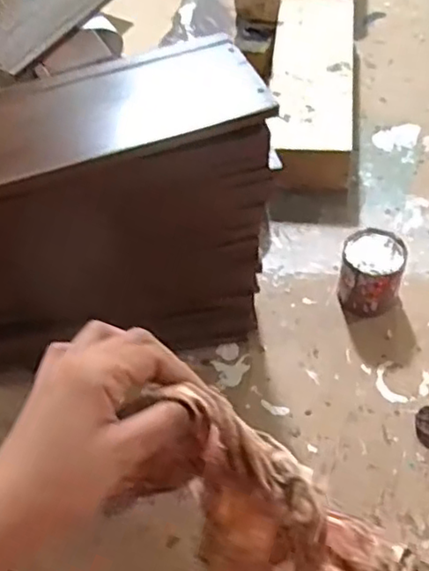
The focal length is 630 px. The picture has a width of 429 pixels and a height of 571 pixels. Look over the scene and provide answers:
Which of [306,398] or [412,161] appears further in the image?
[412,161]

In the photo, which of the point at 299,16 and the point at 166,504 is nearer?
the point at 166,504

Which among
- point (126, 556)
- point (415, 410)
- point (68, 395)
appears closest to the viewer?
point (68, 395)

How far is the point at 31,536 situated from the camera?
0.992ft

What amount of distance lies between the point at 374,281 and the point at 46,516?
1.462ft

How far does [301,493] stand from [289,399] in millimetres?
288

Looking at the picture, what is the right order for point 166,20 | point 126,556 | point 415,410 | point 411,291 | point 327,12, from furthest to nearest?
point 166,20
point 327,12
point 411,291
point 415,410
point 126,556

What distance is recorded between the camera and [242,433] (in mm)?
363

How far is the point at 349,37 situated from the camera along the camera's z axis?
2.949ft

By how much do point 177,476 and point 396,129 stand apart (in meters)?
0.66

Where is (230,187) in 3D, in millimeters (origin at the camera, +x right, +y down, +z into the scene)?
(14, -86, 551)

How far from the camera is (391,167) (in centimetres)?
83.8

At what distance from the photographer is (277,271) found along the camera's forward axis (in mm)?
747

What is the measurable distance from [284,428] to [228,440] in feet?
0.91

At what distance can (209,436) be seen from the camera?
0.35 metres

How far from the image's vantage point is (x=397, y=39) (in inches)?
39.51

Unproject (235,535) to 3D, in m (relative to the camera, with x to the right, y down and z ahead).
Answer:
(0.013, 0.157, 0.399)

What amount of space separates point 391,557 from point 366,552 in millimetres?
24

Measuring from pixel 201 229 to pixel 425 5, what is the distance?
720mm

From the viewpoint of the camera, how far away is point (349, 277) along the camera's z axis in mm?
677

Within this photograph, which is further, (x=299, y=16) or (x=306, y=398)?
(x=299, y=16)

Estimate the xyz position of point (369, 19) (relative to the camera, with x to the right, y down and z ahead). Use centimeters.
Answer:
(25.8, -44.3, 104.2)

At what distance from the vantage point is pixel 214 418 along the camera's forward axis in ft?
1.17
